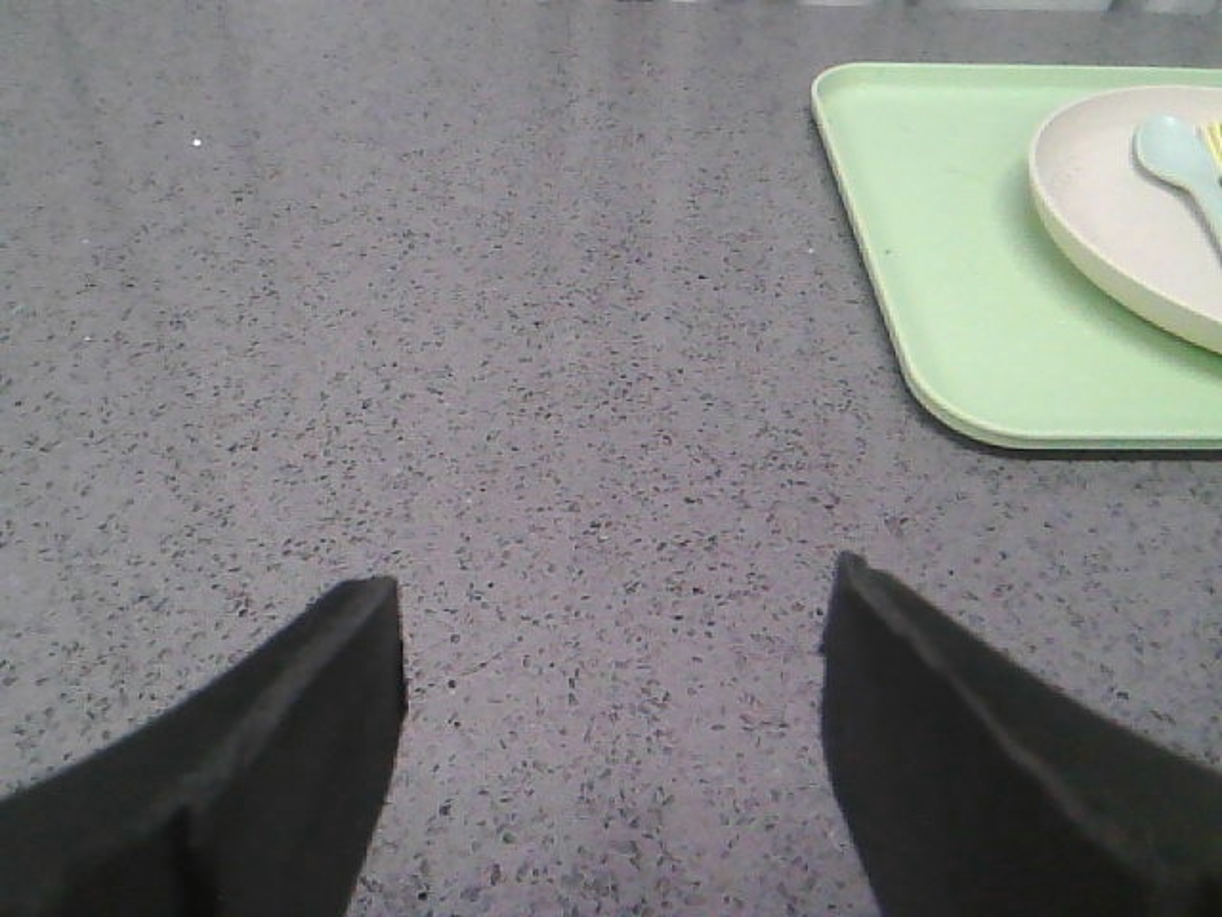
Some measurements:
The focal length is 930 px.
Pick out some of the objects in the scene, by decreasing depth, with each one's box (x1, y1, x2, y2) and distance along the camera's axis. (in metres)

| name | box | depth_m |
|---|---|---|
| light blue spoon | [1134, 115, 1222, 248] | 0.438 |
| white plate | [1029, 86, 1222, 352] | 0.405 |
| green tray | [811, 63, 1222, 449] | 0.361 |

